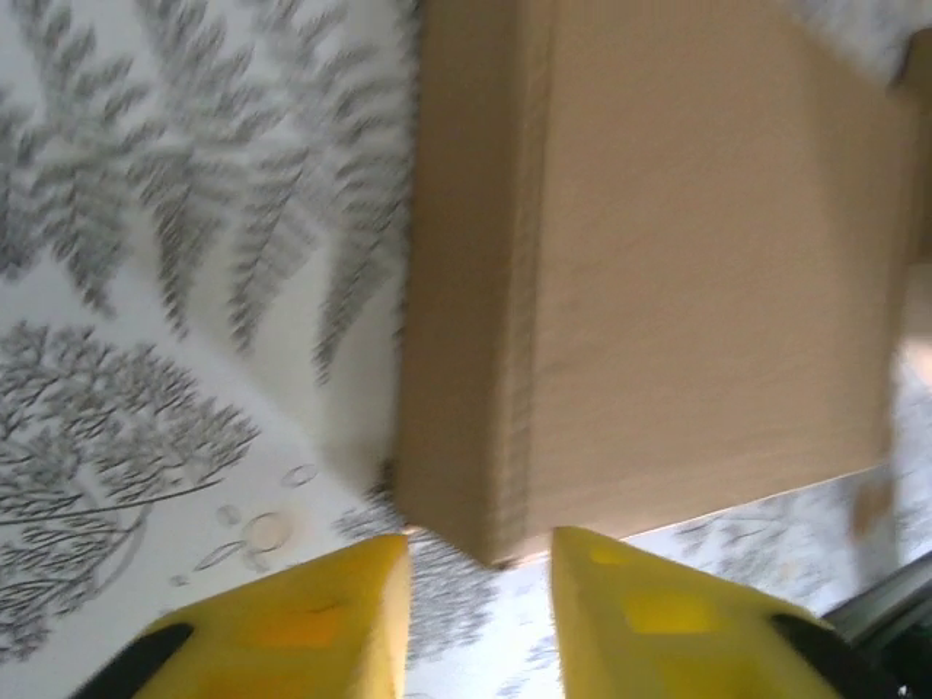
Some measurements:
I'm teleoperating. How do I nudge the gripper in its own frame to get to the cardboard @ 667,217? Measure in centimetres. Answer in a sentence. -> The move that takes the tool tip to the cardboard @ 667,217, in its own frame, is 4.3 cm to the right, 4.3 cm up and 6.1 cm forward.
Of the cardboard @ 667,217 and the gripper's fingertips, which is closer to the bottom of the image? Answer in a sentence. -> The gripper's fingertips are closer to the bottom edge than the cardboard @ 667,217.
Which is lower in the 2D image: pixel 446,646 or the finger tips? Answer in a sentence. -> Pixel 446,646 is lower in the 2D image.
